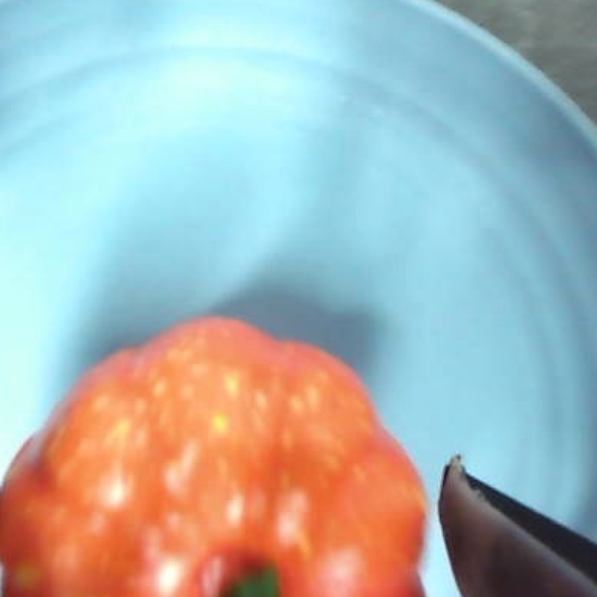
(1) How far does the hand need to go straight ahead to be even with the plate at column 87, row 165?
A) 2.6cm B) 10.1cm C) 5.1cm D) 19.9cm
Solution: C)
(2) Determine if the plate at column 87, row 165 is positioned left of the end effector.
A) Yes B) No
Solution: A)
